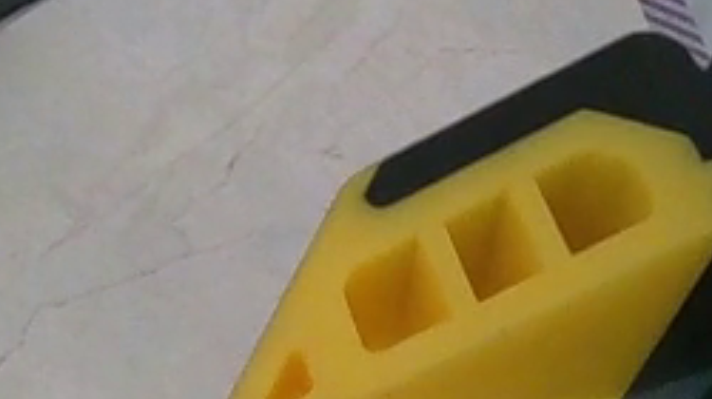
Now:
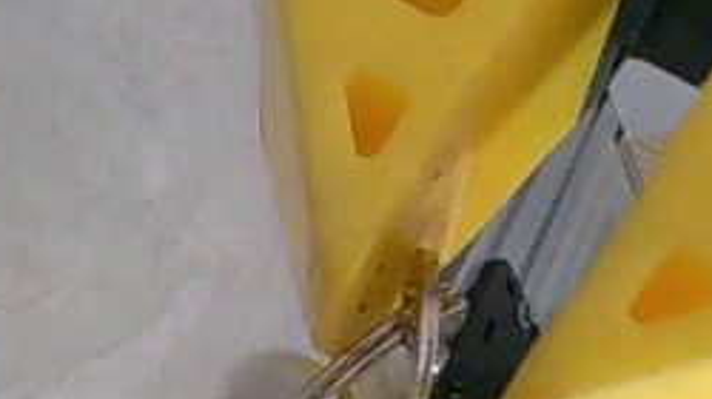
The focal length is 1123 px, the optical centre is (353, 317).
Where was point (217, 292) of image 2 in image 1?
out of view
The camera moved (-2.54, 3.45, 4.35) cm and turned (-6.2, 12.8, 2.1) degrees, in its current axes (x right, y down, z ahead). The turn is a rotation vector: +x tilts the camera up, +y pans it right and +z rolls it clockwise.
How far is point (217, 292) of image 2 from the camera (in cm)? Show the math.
Match in image 1: out of view, so can't triangulate
Depth by eye ≈ 40.2 cm
